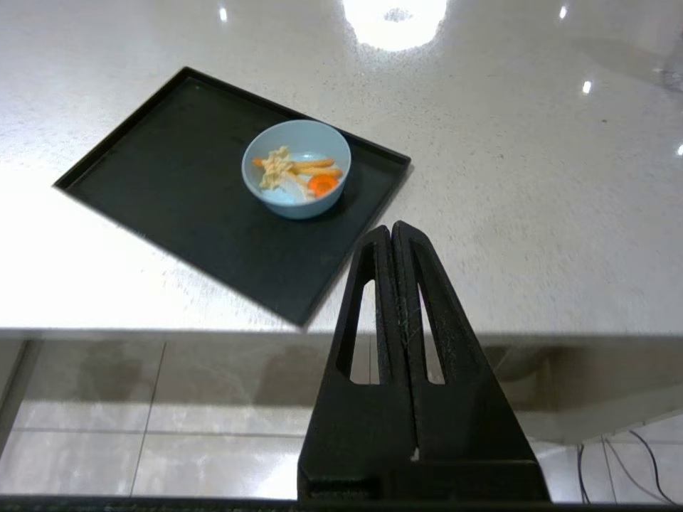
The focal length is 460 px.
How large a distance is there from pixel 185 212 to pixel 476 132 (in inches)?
14.46

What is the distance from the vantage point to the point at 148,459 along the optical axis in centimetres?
118.9

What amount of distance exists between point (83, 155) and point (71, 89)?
0.14 metres

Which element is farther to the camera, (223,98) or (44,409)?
(44,409)

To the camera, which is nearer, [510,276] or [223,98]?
[510,276]

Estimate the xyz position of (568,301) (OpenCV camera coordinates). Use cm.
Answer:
(23.1, 4.7, 45.3)

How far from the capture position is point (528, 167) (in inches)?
21.23

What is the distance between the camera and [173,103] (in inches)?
24.19

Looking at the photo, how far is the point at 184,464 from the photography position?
1181 mm

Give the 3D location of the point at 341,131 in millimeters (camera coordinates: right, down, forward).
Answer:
(1, -153, 563)

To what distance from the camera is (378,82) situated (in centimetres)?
62.3

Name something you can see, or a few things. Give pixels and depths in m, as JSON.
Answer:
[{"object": "tray", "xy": [183, 177], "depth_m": 0.549}]

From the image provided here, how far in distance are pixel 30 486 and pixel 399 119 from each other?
1.29m

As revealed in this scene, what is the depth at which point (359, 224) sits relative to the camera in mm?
503

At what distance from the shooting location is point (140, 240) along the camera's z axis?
0.51 meters

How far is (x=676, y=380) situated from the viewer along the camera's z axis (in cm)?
71.6

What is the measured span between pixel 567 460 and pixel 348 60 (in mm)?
1092

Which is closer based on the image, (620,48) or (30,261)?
(30,261)
